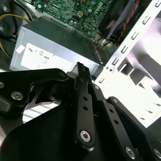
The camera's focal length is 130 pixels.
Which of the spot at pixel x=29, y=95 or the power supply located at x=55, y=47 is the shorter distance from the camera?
The spot at pixel x=29, y=95.
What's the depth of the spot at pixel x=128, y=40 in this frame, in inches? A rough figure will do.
Close to 7in.
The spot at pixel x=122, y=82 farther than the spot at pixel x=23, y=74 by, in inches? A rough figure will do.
Around 13in deeper.
